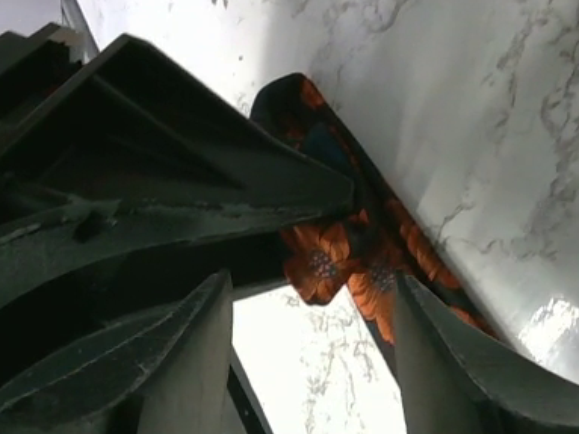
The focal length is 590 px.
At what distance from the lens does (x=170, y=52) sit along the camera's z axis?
0.354 metres

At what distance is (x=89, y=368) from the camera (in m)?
0.090

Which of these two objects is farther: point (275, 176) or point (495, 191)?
point (275, 176)

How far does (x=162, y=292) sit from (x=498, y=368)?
0.358 ft

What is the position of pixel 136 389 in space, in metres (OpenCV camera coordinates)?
(-0.020, 0.023, 0.080)

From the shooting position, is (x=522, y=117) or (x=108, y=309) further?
(x=108, y=309)

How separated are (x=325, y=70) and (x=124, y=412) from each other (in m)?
0.157

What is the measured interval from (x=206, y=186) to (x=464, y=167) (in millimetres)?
69

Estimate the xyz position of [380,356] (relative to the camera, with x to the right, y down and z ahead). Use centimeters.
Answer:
(3.3, 5.0, 21.2)

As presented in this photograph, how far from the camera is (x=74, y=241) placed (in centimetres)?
13.1

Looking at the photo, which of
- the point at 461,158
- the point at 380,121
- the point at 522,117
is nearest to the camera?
the point at 522,117

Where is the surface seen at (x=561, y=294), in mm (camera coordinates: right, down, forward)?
(63, 18, 134)

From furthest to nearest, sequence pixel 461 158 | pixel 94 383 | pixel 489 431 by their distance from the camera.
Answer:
pixel 461 158 → pixel 94 383 → pixel 489 431

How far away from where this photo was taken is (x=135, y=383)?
0.083m

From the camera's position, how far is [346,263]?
175mm

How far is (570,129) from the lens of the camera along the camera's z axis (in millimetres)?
123

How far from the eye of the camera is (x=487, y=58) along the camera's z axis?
139 millimetres

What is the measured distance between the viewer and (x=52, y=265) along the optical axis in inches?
5.14

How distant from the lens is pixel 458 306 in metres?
0.162

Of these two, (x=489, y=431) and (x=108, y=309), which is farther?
(x=108, y=309)

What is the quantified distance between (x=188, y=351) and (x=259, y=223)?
0.066m

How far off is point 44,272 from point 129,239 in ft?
0.066

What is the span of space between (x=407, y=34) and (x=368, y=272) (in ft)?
0.237
